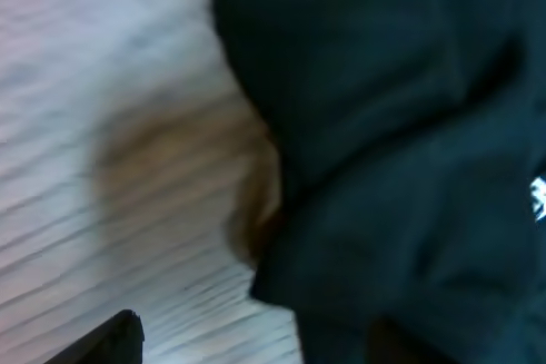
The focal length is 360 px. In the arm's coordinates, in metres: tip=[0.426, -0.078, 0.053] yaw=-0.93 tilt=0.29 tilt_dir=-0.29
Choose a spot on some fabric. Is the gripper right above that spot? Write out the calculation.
Fabric: at (432, 100)
Spot straight below the gripper: (219, 247)
Offset right in the picture ≈ 0.072 m
Offset up in the picture ≈ 0.060 m
Picture right, in the arm's axes = (cos(yaw), sin(yaw)) = (cos(-0.93), sin(-0.93)) = (0.598, -0.802)
Picture up, in the arm's axes = (-sin(yaw), cos(yaw)) = (0.802, 0.598)
Move = offset right · picture right + offset up · picture up = 0.072 · (0.598, -0.802) + 0.060 · (0.802, 0.598) = (0.091, -0.022) m
New position = tip + move = (0.426, -0.078) + (0.091, -0.022) = (0.517, -0.100) m
Length of the move = √(0.091² + (-0.022)²) = 0.094 m
Lined up (within 0.02 m)? 0.094 ≥ 0.02, so no
